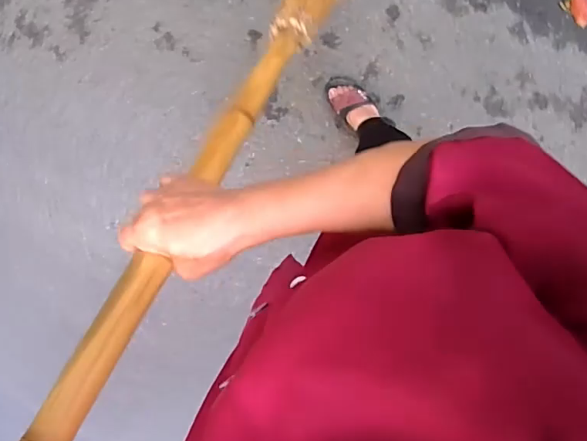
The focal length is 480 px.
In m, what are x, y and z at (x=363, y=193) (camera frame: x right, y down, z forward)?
(0.047, -0.018, 0.314)

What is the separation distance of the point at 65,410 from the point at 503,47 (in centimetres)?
118.3

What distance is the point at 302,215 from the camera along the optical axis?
1.057ft

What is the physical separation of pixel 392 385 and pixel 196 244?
197mm

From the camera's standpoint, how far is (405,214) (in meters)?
0.30

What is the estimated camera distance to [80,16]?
3.729 feet

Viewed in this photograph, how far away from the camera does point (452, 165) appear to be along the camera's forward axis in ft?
0.86

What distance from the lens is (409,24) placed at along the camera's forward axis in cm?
108.6

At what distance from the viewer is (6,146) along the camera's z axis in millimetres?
1241

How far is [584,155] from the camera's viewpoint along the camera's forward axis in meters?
1.10

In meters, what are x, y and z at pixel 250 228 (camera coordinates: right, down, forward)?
(-0.030, 0.005, 0.328)

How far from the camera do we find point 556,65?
1051mm

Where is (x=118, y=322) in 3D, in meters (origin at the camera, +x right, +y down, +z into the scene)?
(-0.124, 0.074, 0.318)

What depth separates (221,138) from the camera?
442 mm
